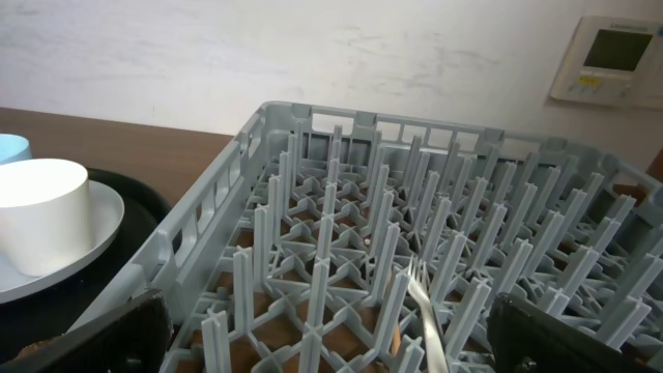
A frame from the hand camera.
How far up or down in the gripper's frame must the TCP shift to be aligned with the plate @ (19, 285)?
Down 12.0 centimeters
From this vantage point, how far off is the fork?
33.3 centimeters
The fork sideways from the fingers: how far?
Right 8.7 centimeters
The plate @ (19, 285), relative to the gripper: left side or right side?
Left
